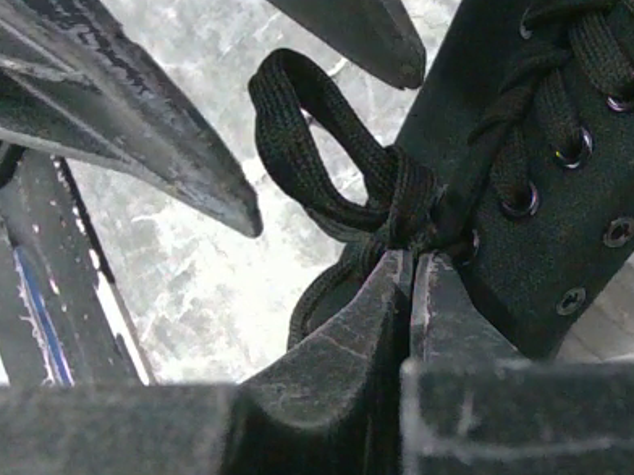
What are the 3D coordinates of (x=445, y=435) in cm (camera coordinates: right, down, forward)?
(0.6, 0.9, 3.3)

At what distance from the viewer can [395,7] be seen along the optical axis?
0.140 metres

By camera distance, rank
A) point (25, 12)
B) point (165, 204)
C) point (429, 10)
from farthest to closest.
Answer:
1. point (165, 204)
2. point (429, 10)
3. point (25, 12)

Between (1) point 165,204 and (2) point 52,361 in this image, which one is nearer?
(1) point 165,204

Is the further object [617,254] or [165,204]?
[165,204]

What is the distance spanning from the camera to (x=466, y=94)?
17.4 centimetres

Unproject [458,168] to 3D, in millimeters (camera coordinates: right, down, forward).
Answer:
(33, -16, 160)

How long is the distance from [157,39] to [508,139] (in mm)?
231

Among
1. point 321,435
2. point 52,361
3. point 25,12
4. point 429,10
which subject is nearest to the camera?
point 321,435

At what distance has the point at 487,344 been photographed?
3.56 inches

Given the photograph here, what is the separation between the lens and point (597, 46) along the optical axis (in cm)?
13.5

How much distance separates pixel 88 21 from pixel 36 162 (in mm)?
333

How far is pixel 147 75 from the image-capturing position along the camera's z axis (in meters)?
0.118

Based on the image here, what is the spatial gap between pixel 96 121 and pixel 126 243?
0.761ft

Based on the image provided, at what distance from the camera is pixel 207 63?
31.2 cm

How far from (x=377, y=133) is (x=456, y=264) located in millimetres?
99

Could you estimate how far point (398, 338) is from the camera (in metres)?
0.106

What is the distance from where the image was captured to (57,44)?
0.114m

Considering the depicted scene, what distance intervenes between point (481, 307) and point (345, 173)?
0.359 feet

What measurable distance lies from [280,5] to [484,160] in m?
0.059

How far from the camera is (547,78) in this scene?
0.145 meters

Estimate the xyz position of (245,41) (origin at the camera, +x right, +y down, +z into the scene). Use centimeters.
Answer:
(-2.9, -8.1, 29.3)

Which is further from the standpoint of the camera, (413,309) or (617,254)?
(617,254)
